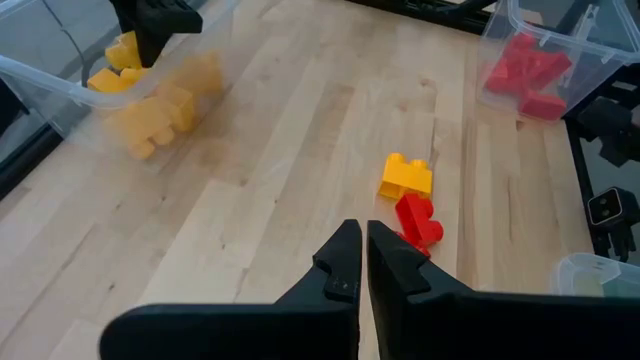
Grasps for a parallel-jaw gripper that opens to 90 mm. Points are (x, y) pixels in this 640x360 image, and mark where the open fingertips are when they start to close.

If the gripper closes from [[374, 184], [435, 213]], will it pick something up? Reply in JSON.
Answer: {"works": true}

